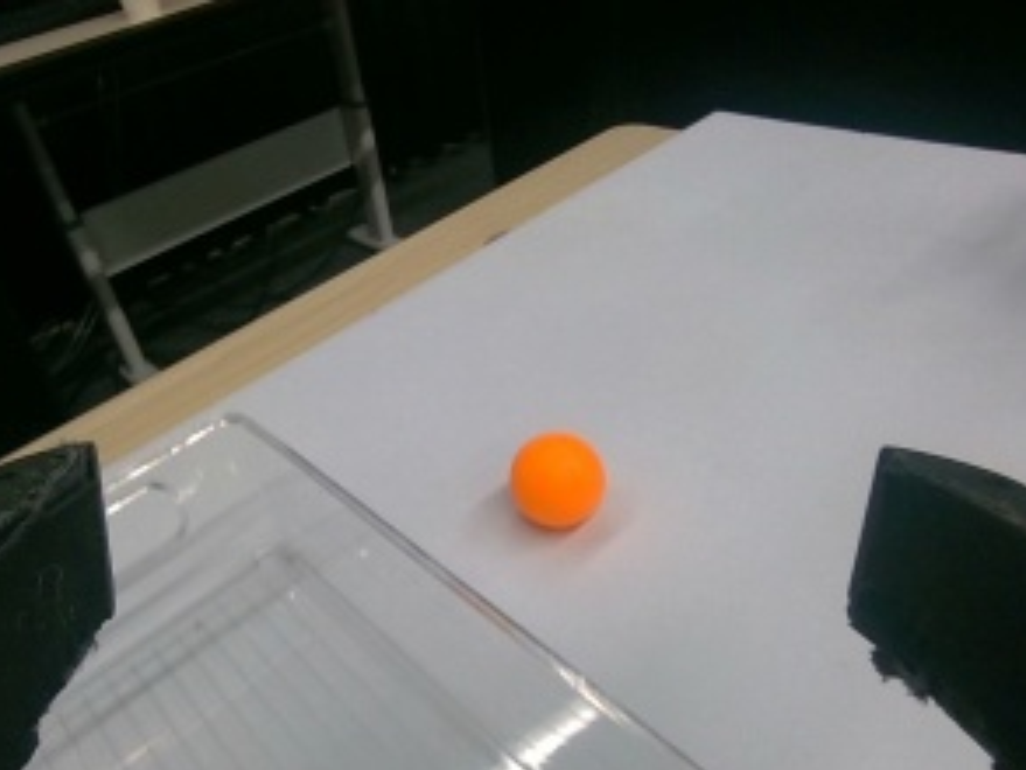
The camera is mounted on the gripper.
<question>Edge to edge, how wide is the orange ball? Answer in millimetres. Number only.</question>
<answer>42</answer>
